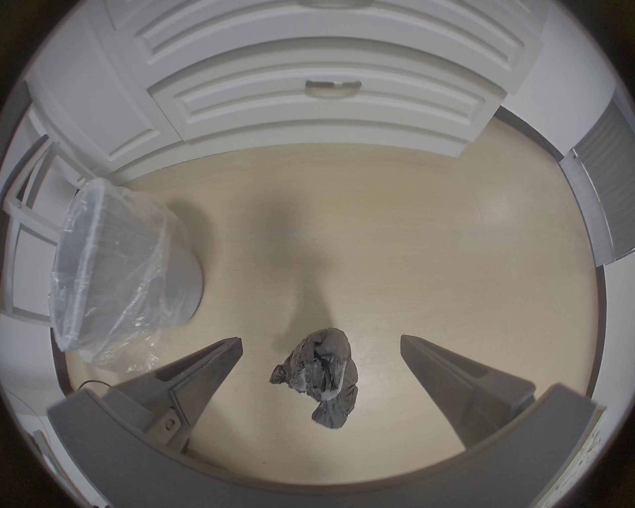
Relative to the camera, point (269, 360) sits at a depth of 26.9 centimeters.
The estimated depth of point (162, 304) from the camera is 18.0 centimeters.
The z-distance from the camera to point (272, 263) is 32.1 centimeters.
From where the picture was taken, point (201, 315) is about 29.5 centimeters away.
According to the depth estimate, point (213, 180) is 39.1 centimeters from the camera.
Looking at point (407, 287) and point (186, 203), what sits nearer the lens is point (407, 287).
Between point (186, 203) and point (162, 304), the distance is 31.2 centimeters.
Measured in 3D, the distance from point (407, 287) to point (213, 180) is 52.3 centimeters.
